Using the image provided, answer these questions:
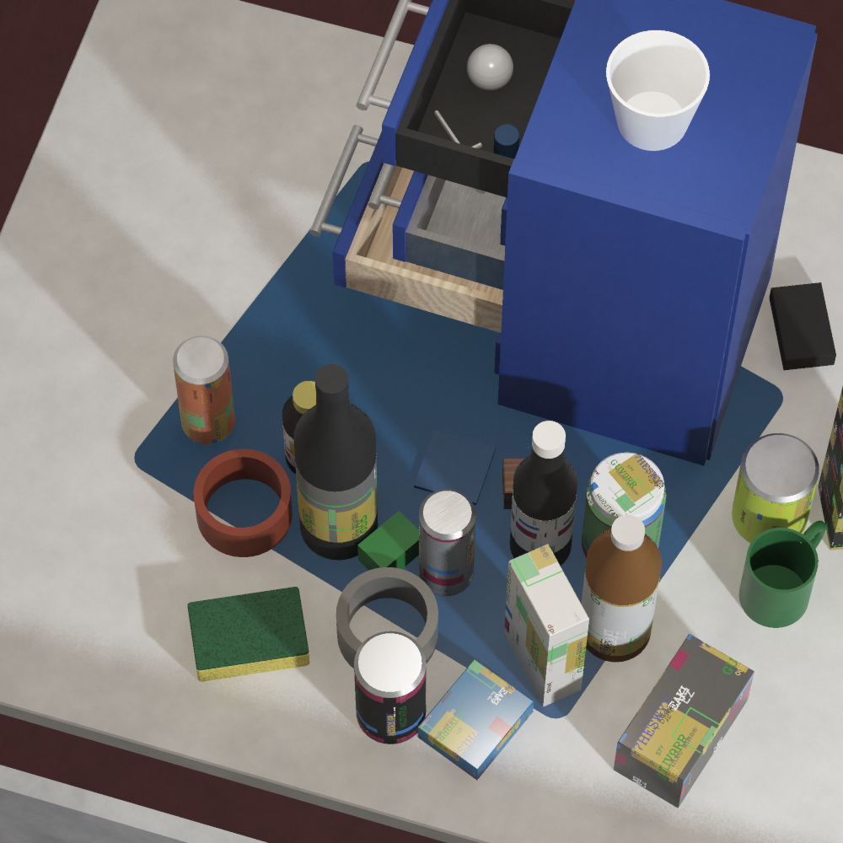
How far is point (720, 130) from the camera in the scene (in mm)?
2864

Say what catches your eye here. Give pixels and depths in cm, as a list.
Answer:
- can [775,485]: 306.4 cm
- bottle [335,469]: 298.0 cm

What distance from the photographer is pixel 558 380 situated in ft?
10.310

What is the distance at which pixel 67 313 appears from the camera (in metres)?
3.276

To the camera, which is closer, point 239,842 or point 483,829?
point 239,842

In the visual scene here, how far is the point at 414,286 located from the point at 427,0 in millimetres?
1481

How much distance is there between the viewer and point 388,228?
3.203 meters

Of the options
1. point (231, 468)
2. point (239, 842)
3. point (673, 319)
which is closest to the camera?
point (239, 842)

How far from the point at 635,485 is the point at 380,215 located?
15.29 inches

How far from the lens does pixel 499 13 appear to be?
3.002m

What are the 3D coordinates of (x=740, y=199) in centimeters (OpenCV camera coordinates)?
(27.8, -19.3, 283.1)

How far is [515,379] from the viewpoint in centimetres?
317.0

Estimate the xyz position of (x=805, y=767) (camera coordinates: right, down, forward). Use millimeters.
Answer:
(360, 325, 3051)

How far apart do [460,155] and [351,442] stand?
284mm

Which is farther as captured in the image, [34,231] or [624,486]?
[34,231]

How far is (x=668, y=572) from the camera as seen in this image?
10.314ft

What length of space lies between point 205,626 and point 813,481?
592mm

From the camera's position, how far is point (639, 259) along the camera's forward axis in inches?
113.99
